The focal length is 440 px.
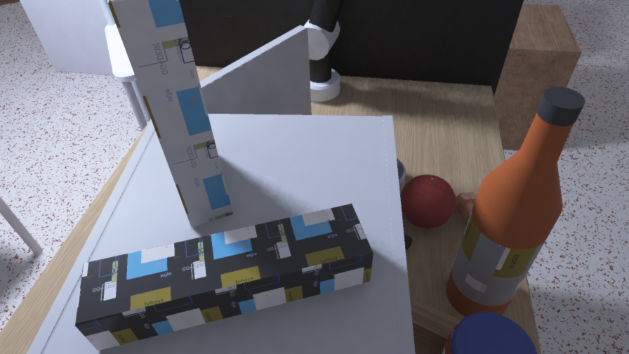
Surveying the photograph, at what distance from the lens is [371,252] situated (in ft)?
0.974

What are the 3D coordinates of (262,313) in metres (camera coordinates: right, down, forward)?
(-0.037, 0.096, 0.308)

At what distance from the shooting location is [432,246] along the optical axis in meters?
0.613

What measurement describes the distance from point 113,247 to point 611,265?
4.993 ft

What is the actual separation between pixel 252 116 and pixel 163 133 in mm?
182

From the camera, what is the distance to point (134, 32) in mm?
245

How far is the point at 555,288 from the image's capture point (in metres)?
1.332

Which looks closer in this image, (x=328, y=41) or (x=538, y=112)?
(x=538, y=112)

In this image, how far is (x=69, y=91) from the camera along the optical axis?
2180 mm

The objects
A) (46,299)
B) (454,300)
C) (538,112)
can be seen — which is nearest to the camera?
(538,112)

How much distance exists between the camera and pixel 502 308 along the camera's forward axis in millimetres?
516

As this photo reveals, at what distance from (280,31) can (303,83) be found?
27.1 centimetres

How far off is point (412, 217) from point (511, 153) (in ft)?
4.385

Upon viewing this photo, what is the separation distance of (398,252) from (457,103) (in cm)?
58.2

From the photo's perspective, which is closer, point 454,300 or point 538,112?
point 538,112

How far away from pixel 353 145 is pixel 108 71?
2191 millimetres

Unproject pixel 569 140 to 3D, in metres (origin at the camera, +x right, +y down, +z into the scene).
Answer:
(1.050, -0.149, 1.802)

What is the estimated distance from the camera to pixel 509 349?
1.228 feet

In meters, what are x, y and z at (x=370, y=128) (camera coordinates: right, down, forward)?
(0.057, -0.050, 0.449)

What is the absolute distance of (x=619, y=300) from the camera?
1.296 meters

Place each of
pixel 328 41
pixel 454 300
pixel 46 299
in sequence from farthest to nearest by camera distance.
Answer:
pixel 328 41
pixel 46 299
pixel 454 300

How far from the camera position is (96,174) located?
1.752 m

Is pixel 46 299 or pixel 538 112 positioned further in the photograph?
pixel 46 299
